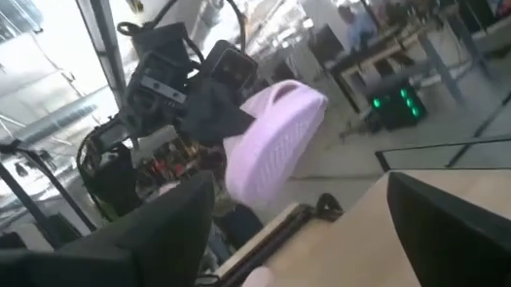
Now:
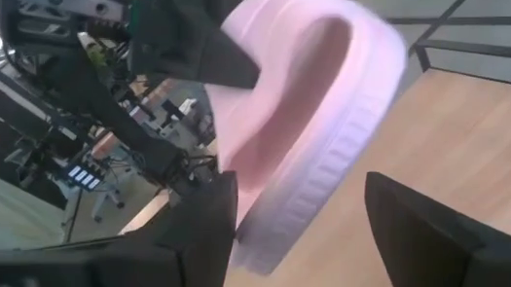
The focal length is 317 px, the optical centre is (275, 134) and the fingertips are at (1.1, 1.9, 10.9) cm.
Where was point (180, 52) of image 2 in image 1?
[214, 119]
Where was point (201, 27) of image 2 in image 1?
[228, 107]
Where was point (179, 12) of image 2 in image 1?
[217, 99]
